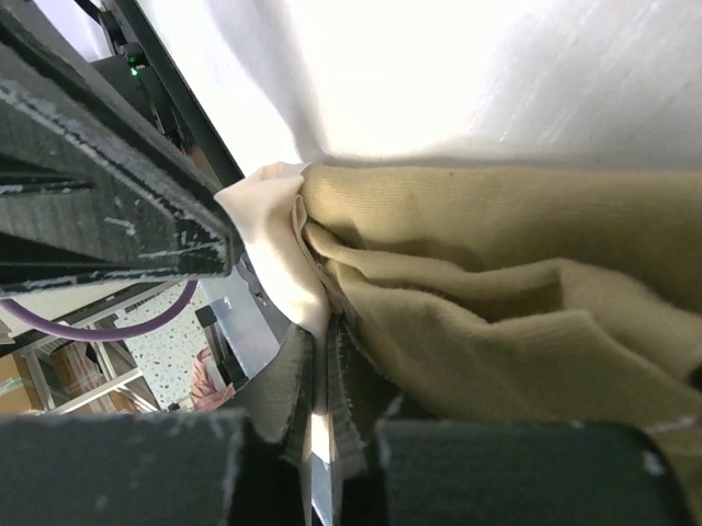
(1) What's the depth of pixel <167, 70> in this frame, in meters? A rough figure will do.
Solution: Close to 0.25 meters.
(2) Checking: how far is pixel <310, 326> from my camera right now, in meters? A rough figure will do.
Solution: 0.13 meters or so.
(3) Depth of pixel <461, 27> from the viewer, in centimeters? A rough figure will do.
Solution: Looks like 7 centimeters.
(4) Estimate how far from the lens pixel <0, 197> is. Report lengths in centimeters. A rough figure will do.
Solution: That's 10 centimeters.
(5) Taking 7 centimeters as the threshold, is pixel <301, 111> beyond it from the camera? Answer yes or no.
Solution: Yes.
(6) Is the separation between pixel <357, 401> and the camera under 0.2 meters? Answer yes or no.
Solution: Yes.
